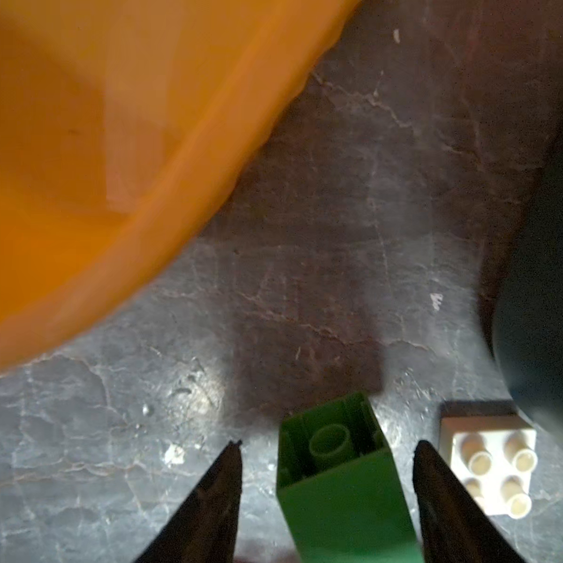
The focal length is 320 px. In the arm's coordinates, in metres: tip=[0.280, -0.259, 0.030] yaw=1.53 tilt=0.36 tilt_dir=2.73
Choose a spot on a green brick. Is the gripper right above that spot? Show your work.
Green brick: pixel (344, 491)
Spot straight below the gripper: (327, 457)
Offset right in the picture ≈ 0.003 m
Offset up in the picture ≈ -0.004 m
Picture right, in the arm's axes = (cos(yaw), sin(yaw)) = (cos(1.53), sin(1.53)) = (0.041, 0.999)
Picture up, in the arm's axes = (-sin(yaw), cos(yaw)) = (-0.999, 0.041)
Move = offset right × picture right + offset up × picture up = 0.003 × (0.041, 0.999) + (-0.004) × (-0.999, 0.041) = (0.004, 0.003) m
New position = tip + move = (0.280, -0.259) + (0.004, 0.003) = (0.284, -0.256) m
Distance to move = √(0.004² + 0.003²) = 0.005 m
Lined up (within 0.02 m)? 0.005 < 0.02, so yes
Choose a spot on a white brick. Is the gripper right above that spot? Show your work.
White brick: pixel (492, 463)
Spot straight below the gripper: (327, 457)
Offset right in the picture ≈ 0.059 m
Offset up in the picture ≈ -0.013 m
Picture right, in the arm's axes = (cos(yaw), sin(yaw)) = (cos(1.53), sin(1.53)) = (0.041, 0.999)
Picture up, in the arm's axes = (-sin(yaw), cos(yaw)) = (-0.999, 0.041)
Move = offset right × picture right + offset up × picture up = 0.059 × (0.041, 0.999) + (-0.013) × (-0.999, 0.041) = (0.015, 0.058) m
New position = tip + move = (0.280, -0.259) + (0.015, 0.058) = (0.295, -0.201) m
Distance to move = √(0.015² + 0.058²) = 0.060 m
Lined up (within 0.02 m)? 0.060 ≥ 0.02, so no
